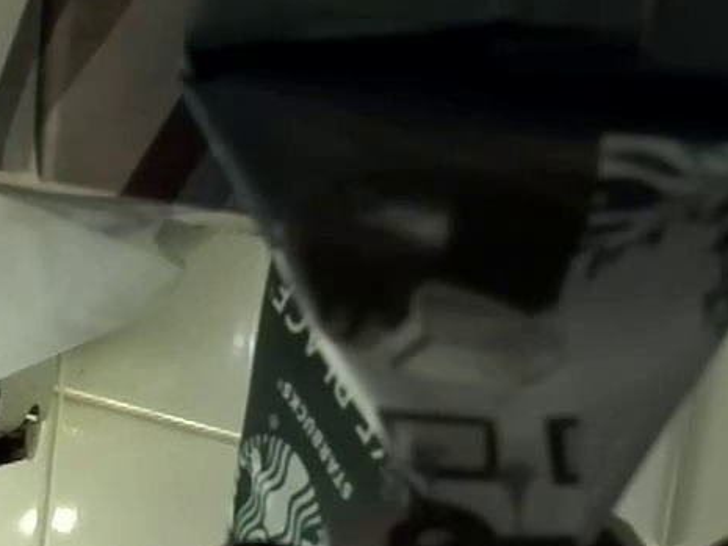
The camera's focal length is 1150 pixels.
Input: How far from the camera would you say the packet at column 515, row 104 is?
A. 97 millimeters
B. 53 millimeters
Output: A. 97 millimeters
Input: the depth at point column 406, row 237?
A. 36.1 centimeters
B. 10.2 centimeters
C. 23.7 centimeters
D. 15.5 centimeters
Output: B. 10.2 centimeters
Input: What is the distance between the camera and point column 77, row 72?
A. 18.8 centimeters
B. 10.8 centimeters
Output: A. 18.8 centimeters
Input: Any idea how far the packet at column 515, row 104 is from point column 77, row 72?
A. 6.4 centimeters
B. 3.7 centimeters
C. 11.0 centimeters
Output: C. 11.0 centimeters
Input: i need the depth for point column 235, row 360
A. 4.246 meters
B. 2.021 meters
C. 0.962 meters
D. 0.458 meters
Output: D. 0.458 meters
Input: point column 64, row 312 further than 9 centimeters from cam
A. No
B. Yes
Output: B. Yes
